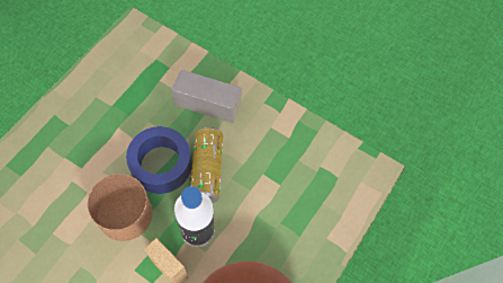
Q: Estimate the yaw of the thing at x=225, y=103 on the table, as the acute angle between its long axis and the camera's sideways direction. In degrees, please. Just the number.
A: 18
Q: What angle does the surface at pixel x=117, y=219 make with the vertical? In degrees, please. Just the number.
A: 90
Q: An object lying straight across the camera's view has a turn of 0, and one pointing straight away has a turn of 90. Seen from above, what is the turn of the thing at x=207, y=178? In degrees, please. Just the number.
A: 88
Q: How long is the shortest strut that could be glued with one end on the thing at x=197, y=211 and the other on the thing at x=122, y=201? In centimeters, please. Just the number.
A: 5.7
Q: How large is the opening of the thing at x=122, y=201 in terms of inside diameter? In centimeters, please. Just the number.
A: 9.7
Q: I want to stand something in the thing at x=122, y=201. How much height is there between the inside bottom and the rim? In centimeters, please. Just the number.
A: 6.7
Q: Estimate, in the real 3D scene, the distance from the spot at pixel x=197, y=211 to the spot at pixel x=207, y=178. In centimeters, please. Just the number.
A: 14.4
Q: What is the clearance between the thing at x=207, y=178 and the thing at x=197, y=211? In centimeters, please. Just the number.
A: 2.1
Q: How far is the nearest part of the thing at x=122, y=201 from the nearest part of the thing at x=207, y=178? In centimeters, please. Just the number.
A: 7.2
